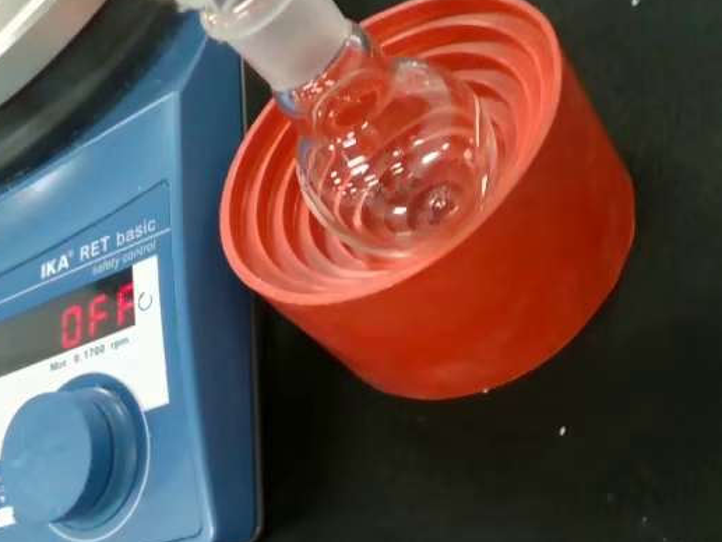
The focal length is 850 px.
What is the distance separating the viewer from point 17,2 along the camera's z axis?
26.0 centimetres

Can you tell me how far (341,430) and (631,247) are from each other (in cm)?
8.6

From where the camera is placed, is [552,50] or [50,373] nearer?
[552,50]

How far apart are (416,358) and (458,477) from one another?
0.094 feet

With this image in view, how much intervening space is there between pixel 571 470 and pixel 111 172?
143 millimetres

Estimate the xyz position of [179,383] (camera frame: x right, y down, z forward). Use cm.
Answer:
(-4.3, 2.7, 20.5)

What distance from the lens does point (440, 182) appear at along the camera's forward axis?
198mm

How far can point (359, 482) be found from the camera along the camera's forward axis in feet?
0.69

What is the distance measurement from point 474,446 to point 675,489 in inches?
1.80

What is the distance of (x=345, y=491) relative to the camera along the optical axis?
0.691 ft

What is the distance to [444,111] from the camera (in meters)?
0.20

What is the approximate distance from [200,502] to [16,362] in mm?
76

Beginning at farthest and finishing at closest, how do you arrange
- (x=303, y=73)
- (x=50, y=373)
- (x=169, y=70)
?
(x=169, y=70) → (x=50, y=373) → (x=303, y=73)

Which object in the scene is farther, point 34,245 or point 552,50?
point 34,245

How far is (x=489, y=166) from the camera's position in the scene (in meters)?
0.20

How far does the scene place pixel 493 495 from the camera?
189mm

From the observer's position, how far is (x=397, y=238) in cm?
20.6

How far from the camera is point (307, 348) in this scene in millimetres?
244

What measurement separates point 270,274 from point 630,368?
0.09 meters

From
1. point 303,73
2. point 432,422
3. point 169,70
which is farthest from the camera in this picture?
point 169,70

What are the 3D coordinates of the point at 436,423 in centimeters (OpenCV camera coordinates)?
(1.8, 3.7, 20.7)

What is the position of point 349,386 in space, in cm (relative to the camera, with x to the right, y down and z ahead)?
(-0.3, 3.1, 22.8)
